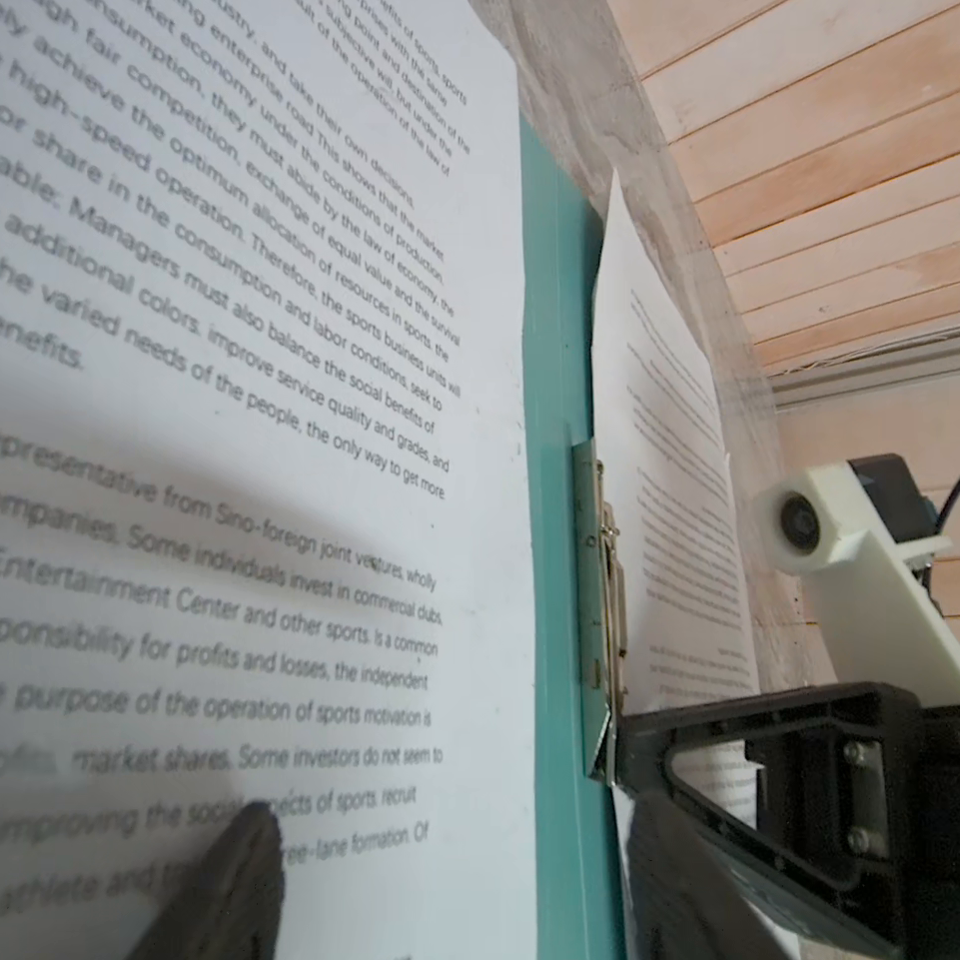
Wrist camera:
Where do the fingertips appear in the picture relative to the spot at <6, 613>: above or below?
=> below
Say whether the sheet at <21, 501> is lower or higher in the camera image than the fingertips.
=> higher
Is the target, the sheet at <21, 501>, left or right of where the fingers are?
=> left
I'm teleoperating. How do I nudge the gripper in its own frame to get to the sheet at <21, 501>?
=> 4.9 cm left, 4.7 cm up, 0.7 cm forward
